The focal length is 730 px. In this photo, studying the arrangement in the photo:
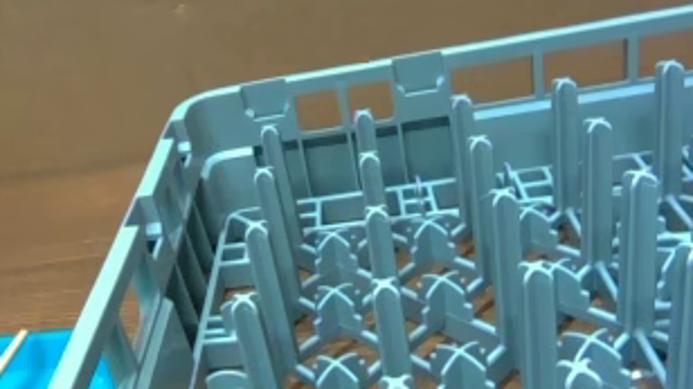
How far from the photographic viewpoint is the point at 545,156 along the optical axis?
0.476 m

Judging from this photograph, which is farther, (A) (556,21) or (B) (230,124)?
(A) (556,21)

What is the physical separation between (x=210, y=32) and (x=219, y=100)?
5.95 inches

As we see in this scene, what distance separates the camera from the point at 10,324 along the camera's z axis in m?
0.445

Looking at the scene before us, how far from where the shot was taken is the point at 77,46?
0.582 metres

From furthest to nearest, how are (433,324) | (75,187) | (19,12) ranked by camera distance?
(75,187), (19,12), (433,324)

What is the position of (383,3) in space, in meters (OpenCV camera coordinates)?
(0.027, -0.147, 0.570)

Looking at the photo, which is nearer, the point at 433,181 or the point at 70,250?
the point at 433,181

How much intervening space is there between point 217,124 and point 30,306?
6.90 inches

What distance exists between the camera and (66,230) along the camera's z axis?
0.546 m

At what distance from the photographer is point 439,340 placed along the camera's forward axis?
0.377 metres

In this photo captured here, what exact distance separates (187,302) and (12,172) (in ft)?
1.179

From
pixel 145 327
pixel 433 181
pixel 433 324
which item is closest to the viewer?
pixel 145 327

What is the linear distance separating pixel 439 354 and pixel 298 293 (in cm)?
9.1

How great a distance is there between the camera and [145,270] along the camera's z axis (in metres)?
0.322

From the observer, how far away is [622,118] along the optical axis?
17.91 inches

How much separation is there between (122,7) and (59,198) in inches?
6.73

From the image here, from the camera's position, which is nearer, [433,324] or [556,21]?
[433,324]

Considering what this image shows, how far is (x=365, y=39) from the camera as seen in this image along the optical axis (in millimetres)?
584

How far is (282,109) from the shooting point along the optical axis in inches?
18.05

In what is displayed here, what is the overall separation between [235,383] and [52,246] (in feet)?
0.810

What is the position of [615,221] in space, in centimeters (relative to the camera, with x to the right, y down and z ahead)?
(13.0, 1.3, 38.9)

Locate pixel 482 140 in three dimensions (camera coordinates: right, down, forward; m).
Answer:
(0.069, -0.028, 0.398)
